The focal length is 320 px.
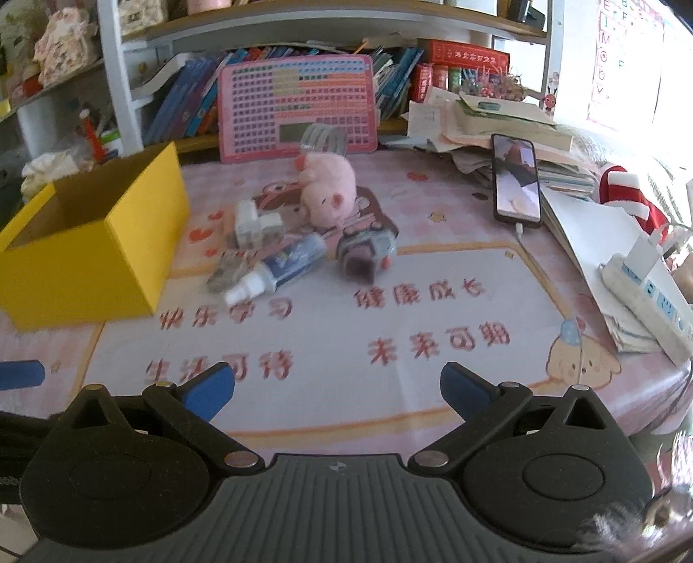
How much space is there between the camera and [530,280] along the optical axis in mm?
326

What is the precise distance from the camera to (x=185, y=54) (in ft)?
1.722

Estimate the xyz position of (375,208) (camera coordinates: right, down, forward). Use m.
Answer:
(0.058, -0.113, 0.441)

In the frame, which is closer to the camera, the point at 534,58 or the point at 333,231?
the point at 333,231

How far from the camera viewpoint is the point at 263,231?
36.7 centimetres

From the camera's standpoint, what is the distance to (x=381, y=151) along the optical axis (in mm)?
615

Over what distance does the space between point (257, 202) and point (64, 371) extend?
1.151 feet

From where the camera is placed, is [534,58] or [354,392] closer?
[354,392]

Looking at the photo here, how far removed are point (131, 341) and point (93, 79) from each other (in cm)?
97.2

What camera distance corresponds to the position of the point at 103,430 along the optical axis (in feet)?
0.179

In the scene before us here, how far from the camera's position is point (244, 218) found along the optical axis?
1.143ft

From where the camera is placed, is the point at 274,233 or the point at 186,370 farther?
the point at 274,233

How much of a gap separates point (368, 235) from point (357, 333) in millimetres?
100

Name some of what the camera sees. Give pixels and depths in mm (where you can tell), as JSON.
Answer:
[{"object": "blue-and-white bottle", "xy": [282, 270], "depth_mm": 308}, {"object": "phone", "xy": [518, 184], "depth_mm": 401}, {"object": "grey-purple toy", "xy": [364, 251], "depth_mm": 311}, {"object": "pink plush pig", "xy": [329, 190], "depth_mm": 369}, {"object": "pink keyboard toy", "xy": [297, 108], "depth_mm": 568}, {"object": "power strip", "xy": [650, 294]}]

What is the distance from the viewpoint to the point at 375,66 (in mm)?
577

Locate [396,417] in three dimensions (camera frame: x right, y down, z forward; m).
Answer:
(0.045, 0.094, 0.222)

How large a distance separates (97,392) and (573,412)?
134 mm

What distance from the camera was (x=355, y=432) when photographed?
0.215m
